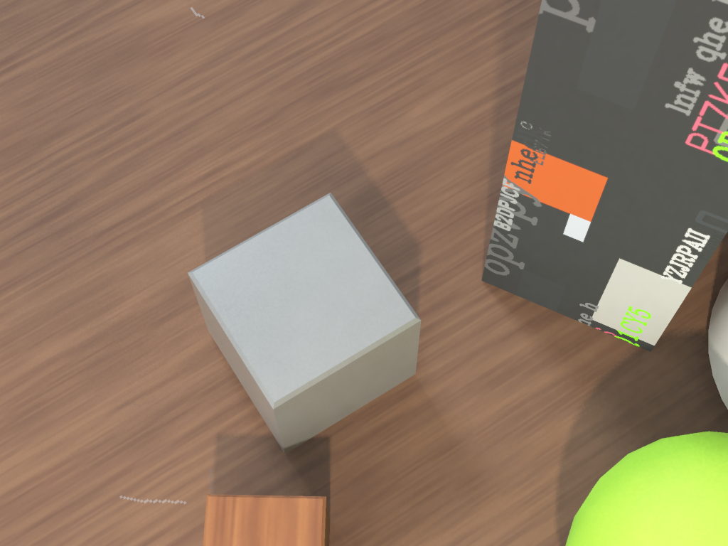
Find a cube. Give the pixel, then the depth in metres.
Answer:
[308, 320], 0.310 metres

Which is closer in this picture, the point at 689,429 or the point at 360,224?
the point at 689,429

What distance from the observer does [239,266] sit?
0.317 metres

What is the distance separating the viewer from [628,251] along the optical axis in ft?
1.007

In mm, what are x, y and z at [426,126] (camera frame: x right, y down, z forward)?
(21, -50, 389)

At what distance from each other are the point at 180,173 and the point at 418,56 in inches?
3.64

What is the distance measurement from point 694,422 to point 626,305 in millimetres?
44

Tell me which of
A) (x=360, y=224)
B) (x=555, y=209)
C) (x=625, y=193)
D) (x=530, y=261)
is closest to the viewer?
(x=625, y=193)

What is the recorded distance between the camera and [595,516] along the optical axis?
0.283m

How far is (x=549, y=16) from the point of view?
0.780 ft

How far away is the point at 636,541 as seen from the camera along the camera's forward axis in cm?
26.9

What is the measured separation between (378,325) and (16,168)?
0.491 ft

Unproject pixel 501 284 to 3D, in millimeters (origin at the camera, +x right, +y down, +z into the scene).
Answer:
(43, 3, 360)

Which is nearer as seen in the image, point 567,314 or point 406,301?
point 406,301

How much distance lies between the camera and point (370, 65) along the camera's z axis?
1.310 feet

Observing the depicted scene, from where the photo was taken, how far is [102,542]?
0.332 meters

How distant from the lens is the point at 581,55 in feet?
0.801

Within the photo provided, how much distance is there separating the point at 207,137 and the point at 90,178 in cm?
4.1
